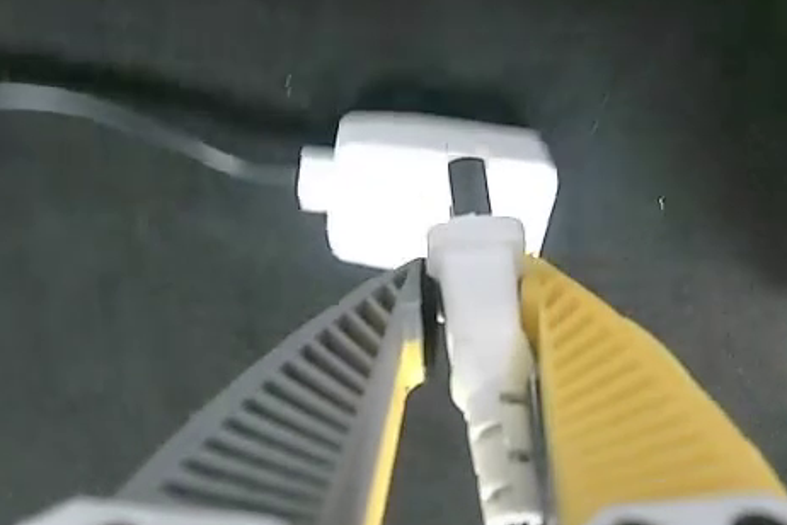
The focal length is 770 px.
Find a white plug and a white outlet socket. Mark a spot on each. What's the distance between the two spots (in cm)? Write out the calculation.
White plug: at (482, 357), depth ≈ 11.8 cm
White outlet socket: at (375, 188), depth ≈ 17.6 cm
Difference across the image ≈ 3.4 cm
Depth difference = 17.6 − 11.8 = 5.8 cm
Distance = √(difference across the image² + depth difference²) = √(3.4² + 5.8²) = 6.7 cm
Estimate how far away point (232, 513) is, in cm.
7.6
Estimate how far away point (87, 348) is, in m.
0.21
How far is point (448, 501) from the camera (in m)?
0.26
